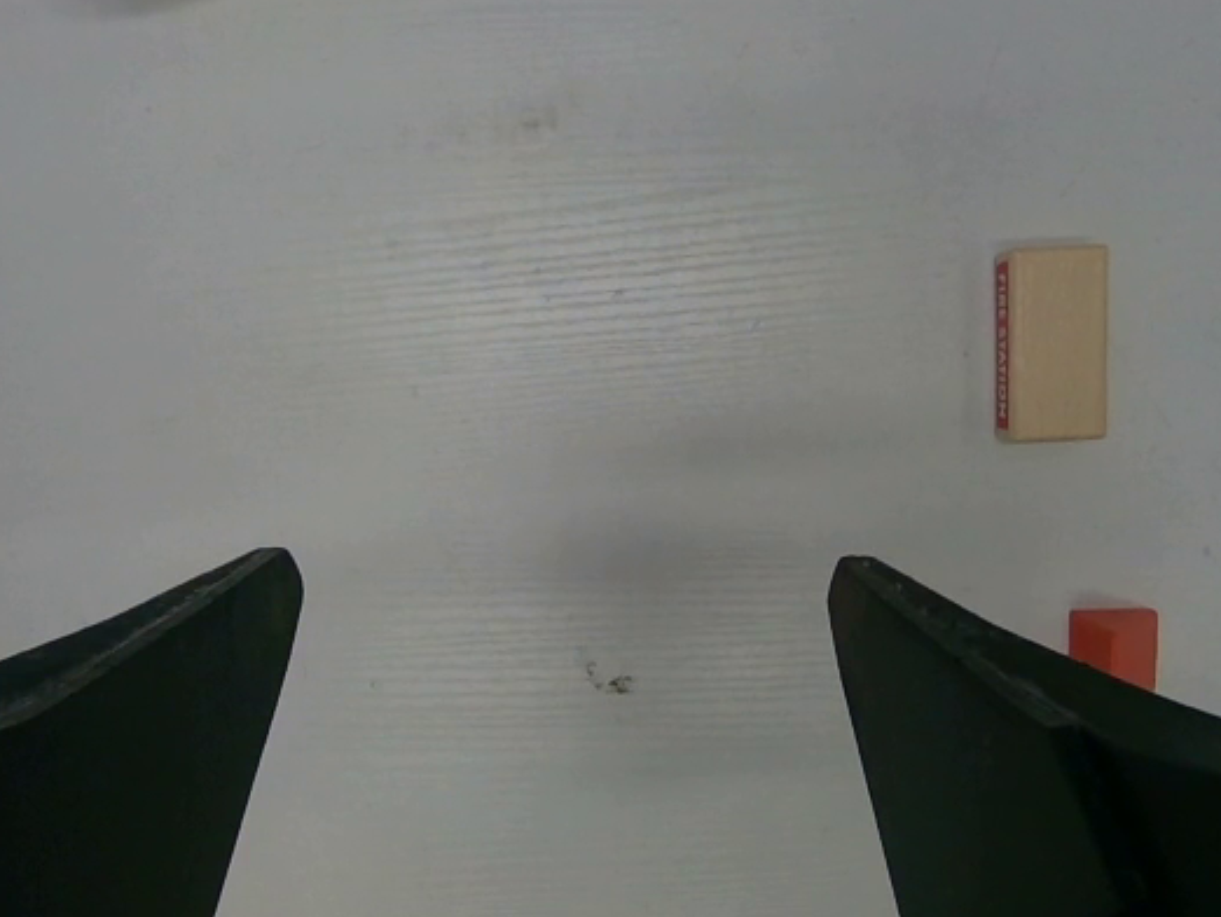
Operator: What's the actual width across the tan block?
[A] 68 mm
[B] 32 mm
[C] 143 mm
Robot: B
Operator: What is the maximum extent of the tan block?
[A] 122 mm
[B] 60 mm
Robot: B
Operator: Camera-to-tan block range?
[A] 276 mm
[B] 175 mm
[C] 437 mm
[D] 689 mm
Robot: A
